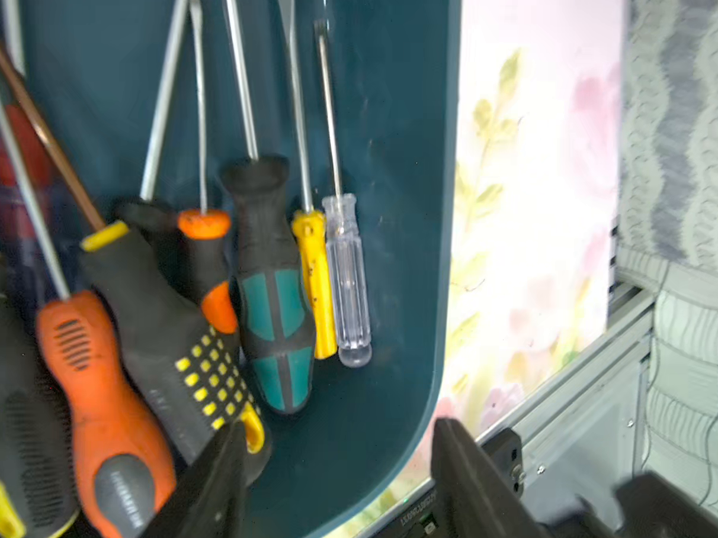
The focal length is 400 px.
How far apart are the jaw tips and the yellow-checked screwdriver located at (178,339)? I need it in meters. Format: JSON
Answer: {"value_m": 0.07}
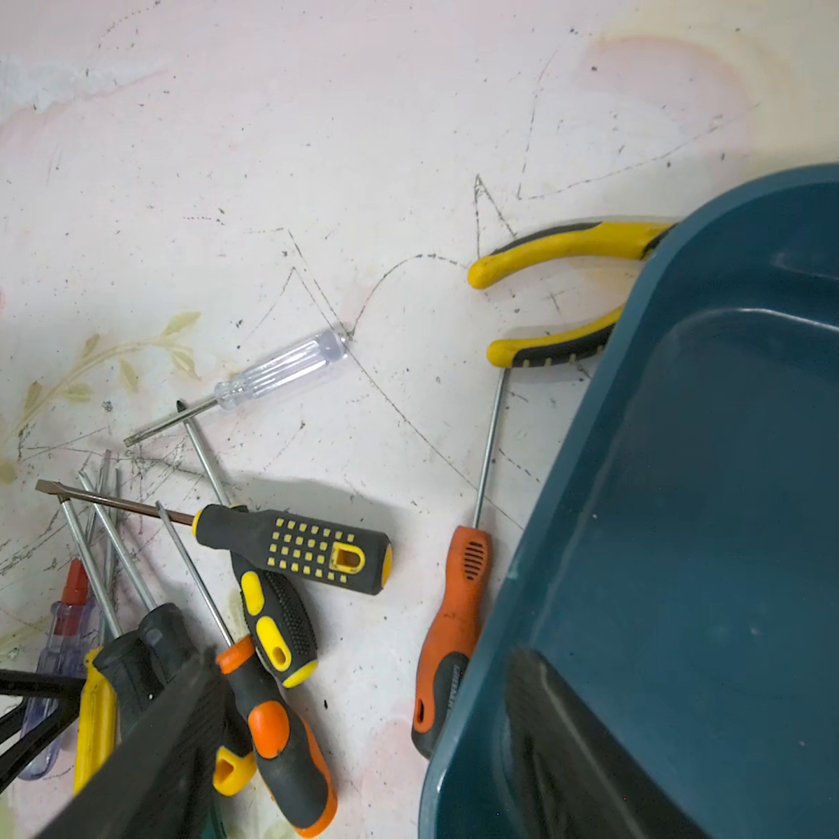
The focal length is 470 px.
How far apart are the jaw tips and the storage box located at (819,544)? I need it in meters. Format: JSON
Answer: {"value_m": 0.18}
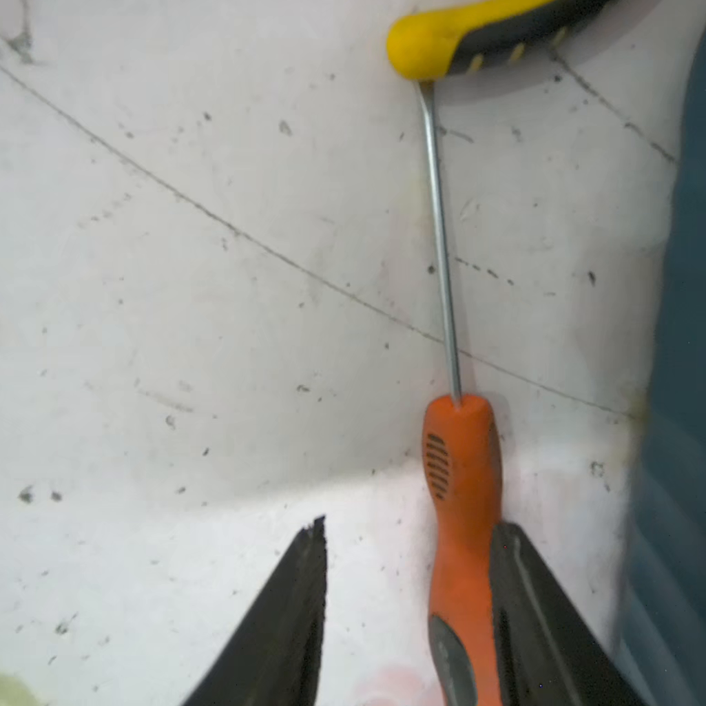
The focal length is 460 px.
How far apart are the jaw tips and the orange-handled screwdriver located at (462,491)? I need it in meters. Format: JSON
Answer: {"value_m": 0.02}
